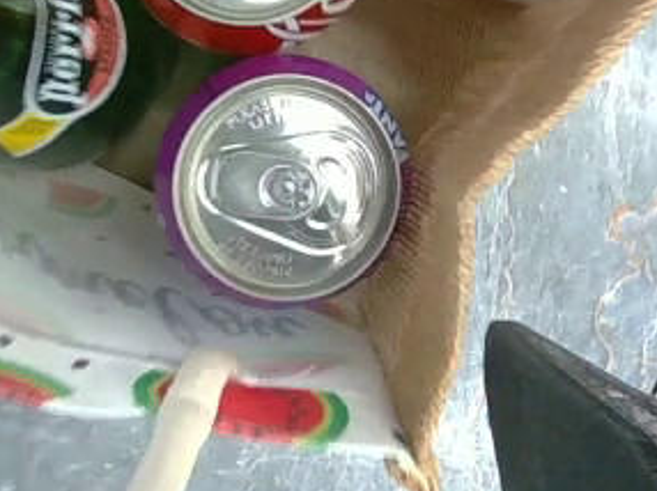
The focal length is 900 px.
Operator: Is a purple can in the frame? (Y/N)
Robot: Y.
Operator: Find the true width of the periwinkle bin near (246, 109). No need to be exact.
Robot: There isn't a periwinkle bin in this view.
